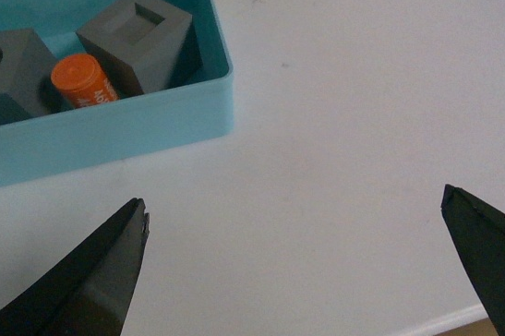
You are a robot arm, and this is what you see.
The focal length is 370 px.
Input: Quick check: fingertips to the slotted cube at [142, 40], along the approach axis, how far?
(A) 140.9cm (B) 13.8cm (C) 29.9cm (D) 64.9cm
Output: C
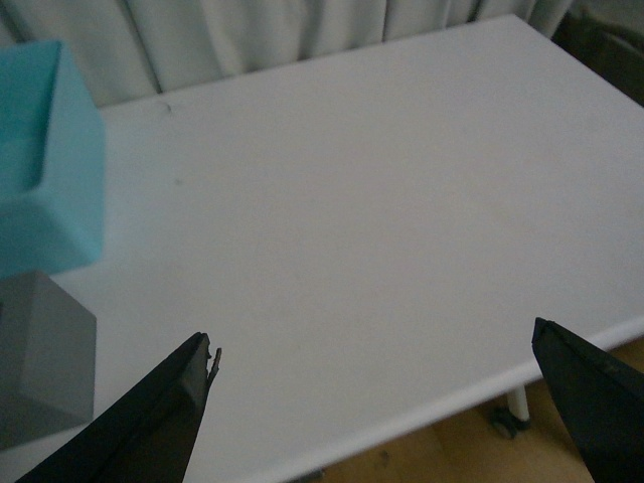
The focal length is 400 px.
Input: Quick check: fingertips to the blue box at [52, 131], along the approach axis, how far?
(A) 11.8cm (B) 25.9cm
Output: B
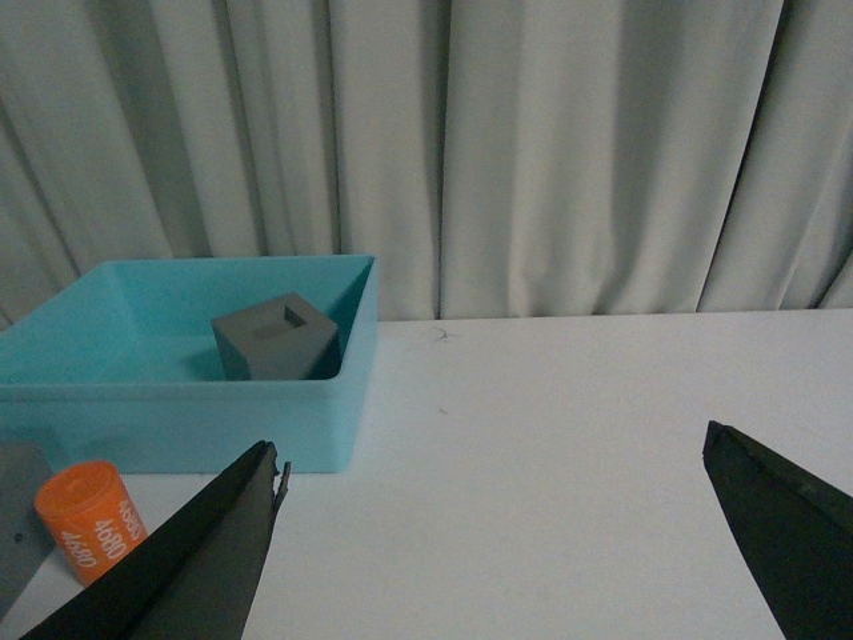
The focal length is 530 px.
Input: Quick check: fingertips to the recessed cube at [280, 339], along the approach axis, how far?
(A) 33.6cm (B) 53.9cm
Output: A
